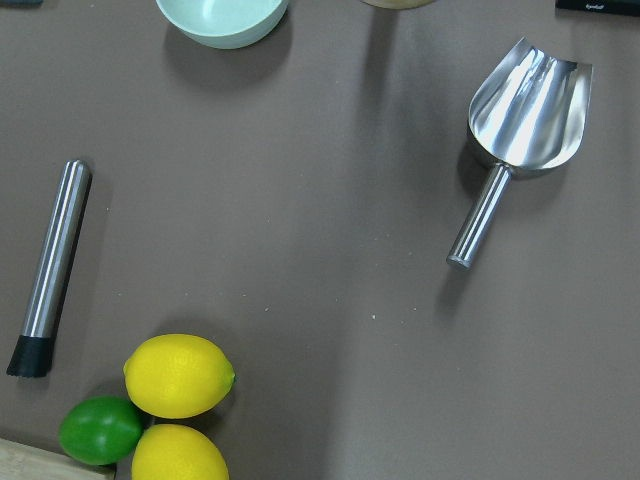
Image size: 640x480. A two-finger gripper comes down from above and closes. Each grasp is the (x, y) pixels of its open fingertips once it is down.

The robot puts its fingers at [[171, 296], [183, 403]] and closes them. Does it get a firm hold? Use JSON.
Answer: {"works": false, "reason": "finger_hits_object"}

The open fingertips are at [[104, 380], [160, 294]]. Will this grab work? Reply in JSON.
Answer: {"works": false, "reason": "misses"}

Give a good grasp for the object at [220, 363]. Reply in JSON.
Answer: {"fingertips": [[173, 321], [191, 429]]}

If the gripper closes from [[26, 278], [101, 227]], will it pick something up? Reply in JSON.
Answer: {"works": true}

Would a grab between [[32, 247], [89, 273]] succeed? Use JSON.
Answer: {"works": true}

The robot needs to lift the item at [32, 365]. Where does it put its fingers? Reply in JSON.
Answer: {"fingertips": [[32, 274], [79, 286]]}

